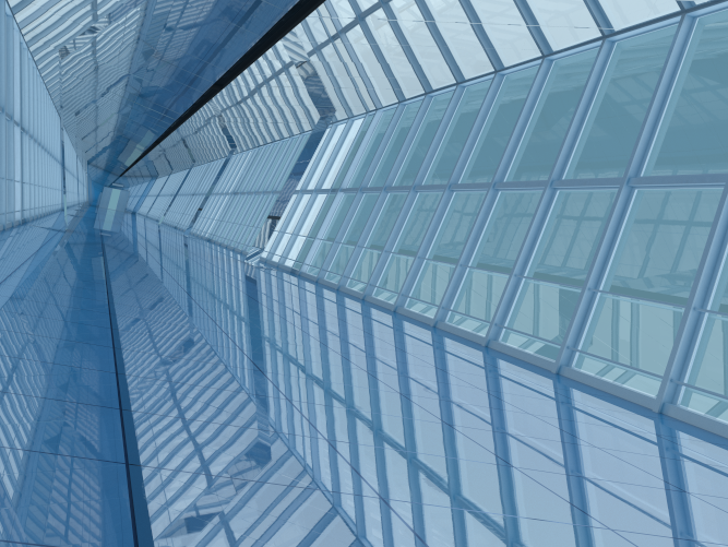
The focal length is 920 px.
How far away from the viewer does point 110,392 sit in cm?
518

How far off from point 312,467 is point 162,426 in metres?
0.73

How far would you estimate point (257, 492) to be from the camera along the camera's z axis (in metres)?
3.89

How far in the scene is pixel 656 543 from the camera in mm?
4405

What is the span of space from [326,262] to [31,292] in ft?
45.9

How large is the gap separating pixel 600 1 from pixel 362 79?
799 centimetres

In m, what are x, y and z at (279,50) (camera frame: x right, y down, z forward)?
(-1.33, -3.34, 14.39)

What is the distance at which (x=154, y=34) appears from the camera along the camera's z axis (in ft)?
53.5

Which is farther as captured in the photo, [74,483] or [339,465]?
[339,465]

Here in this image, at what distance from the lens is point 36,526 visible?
3.05m

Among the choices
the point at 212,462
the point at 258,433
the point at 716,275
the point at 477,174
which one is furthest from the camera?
the point at 477,174

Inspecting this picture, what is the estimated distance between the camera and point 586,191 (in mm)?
37077

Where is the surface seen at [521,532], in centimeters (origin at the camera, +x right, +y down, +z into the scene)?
(60, 92, 413)

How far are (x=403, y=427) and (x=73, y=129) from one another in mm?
38589

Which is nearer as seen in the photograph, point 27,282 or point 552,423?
point 552,423

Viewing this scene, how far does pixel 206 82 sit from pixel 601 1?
10.6 meters

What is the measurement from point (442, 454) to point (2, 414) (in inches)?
86.5

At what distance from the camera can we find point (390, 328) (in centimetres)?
1313

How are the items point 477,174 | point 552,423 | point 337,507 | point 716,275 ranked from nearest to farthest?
1. point 337,507
2. point 552,423
3. point 716,275
4. point 477,174

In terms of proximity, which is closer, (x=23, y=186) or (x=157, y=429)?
(x=157, y=429)

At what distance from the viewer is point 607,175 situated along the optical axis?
124ft

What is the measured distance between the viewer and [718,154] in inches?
1648

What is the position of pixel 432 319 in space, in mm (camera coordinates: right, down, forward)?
(1050, 631, 15318)
